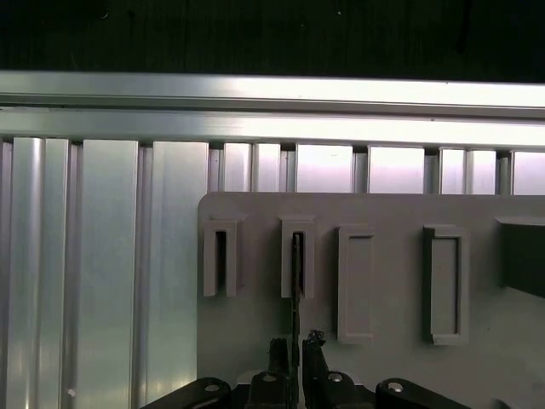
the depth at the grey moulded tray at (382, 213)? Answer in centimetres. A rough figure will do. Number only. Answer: 18
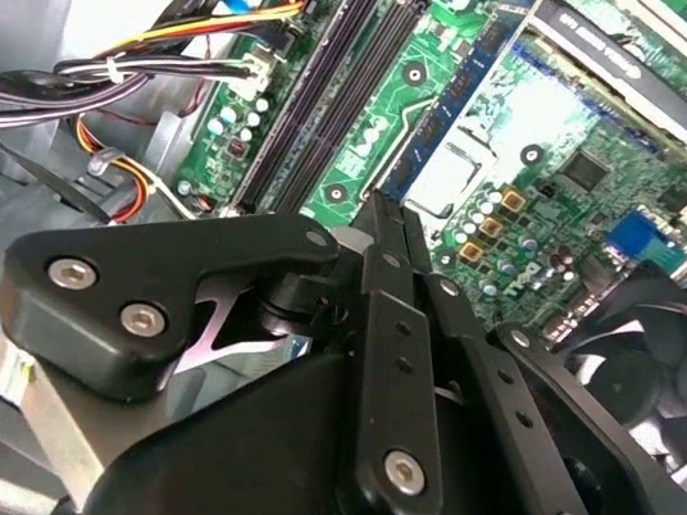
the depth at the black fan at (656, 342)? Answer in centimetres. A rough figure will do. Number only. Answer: 22
